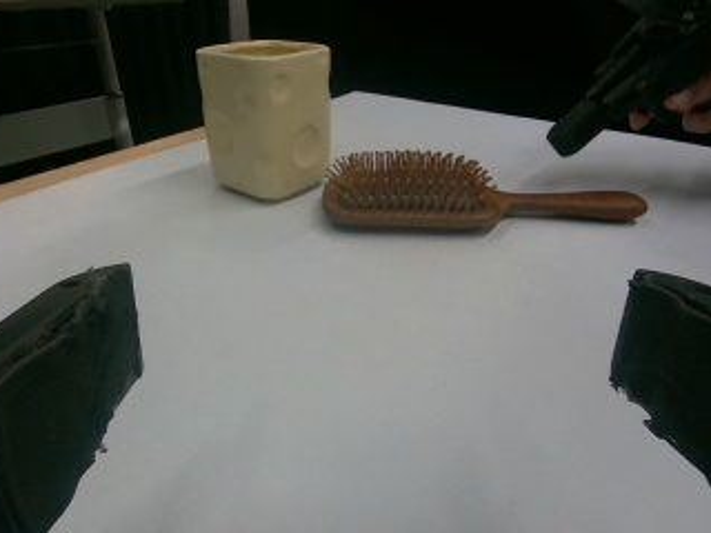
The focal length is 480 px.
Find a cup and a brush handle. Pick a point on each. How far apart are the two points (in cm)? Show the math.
Cup: pixel (263, 76), depth ≈ 33.2 cm
Brush handle: pixel (616, 205), depth ≈ 35.6 cm
Difference in the image plane ≈ 27.2 cm
Depth difference = 35.6 − 33.2 = 2.4 cm
Distance = √(difference in the image plane² + depth difference²) = √(27.2² + 2.4²) = 27.3 cm
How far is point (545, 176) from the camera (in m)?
0.44
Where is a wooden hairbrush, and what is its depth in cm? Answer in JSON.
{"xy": [412, 187], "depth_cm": 34.3}
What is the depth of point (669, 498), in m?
0.17
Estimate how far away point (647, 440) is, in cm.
19.5
